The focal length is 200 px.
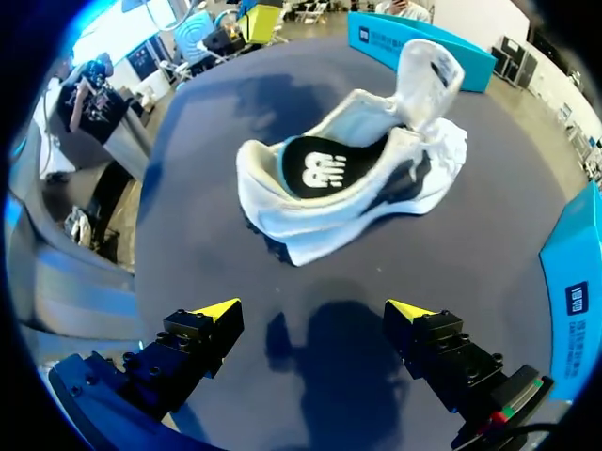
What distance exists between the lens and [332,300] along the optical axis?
0.189m

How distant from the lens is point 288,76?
14.32 inches

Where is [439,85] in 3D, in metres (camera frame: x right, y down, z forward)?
(0.096, -0.112, 0.097)

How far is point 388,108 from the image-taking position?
0.481ft

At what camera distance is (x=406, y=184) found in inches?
6.22

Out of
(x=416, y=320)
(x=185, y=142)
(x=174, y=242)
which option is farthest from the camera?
(x=185, y=142)

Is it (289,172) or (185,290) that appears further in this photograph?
(185,290)

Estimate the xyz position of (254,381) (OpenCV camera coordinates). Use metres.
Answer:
(-0.065, 0.164, 0.163)

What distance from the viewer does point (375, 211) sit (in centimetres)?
18.7

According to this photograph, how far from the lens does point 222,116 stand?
1.080 feet

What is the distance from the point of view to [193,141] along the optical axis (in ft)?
1.028

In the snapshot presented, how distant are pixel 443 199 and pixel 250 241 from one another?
24.5 centimetres

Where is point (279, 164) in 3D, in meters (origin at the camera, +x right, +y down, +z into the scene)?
(-0.025, -0.048, 0.137)

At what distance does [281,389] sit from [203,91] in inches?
27.81

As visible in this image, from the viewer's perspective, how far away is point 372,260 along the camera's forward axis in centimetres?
19.9

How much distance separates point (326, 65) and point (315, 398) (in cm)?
63.9

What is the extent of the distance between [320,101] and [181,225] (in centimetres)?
31.6

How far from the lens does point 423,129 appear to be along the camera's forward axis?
13.0 cm

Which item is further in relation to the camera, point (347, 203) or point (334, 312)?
point (334, 312)

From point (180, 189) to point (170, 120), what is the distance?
1.052ft

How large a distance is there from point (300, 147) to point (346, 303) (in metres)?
0.151

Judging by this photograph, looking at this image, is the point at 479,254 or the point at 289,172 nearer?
the point at 289,172

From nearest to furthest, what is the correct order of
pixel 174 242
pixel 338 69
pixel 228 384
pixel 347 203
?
pixel 347 203 → pixel 228 384 → pixel 174 242 → pixel 338 69
